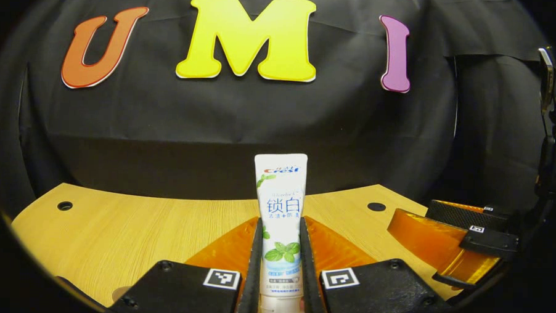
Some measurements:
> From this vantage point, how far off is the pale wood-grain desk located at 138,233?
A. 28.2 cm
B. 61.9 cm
A
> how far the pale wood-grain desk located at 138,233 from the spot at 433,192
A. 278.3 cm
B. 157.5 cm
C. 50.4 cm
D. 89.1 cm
D
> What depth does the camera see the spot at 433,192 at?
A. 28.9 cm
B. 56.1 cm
B
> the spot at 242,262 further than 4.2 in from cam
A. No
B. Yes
A
